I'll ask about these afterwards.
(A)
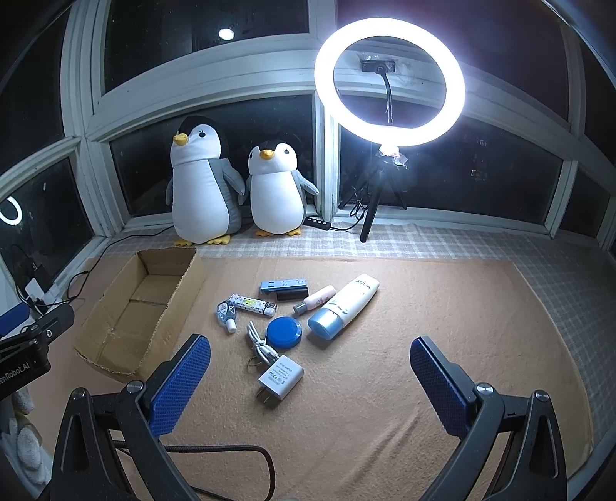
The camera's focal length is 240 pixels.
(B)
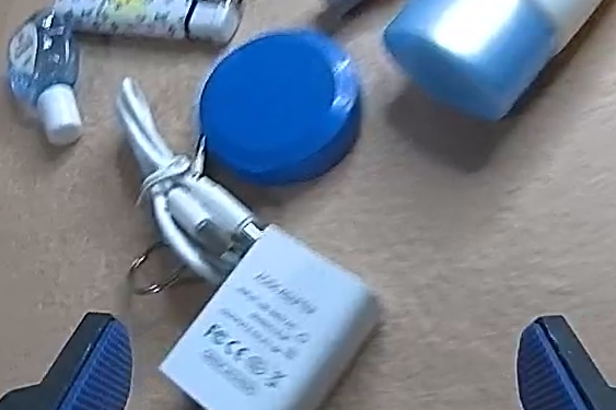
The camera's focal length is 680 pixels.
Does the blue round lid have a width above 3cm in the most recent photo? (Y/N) Y
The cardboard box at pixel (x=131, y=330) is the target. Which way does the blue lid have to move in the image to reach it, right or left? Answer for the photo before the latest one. Left
